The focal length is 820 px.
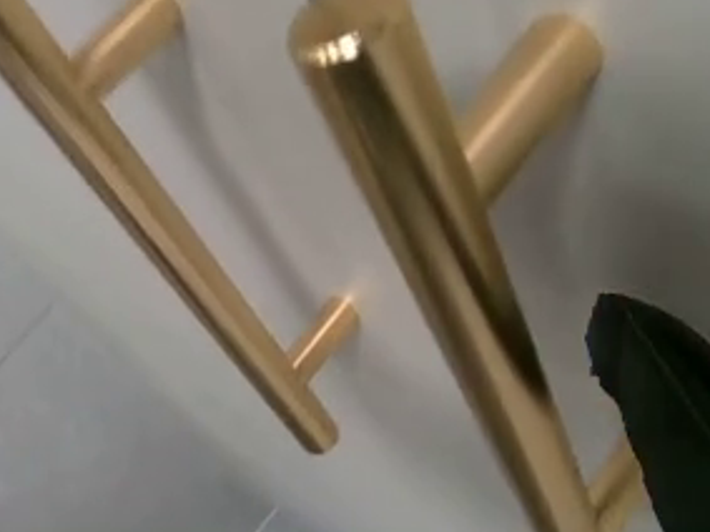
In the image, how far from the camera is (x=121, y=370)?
0.646 metres

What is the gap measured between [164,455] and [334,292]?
1.800 feet

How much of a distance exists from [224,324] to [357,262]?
0.034 meters

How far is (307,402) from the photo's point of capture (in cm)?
20.8

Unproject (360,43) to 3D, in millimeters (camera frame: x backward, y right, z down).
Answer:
(-77, 0, -20)

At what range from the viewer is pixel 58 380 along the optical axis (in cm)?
60.8

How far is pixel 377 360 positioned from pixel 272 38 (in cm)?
12.0

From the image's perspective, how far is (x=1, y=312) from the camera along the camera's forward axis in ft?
1.822

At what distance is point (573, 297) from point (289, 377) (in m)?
0.073

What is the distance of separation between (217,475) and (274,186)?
0.634 meters

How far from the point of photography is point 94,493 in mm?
670

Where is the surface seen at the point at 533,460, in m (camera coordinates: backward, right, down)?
(-0.124, 0.026, 0.029)

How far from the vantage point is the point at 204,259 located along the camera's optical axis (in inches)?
6.83

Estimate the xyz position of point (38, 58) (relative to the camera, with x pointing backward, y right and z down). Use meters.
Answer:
(-0.133, -0.052, -0.035)

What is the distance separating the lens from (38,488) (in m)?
0.625

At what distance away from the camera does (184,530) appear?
2.505 feet

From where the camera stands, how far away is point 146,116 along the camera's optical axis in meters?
0.203
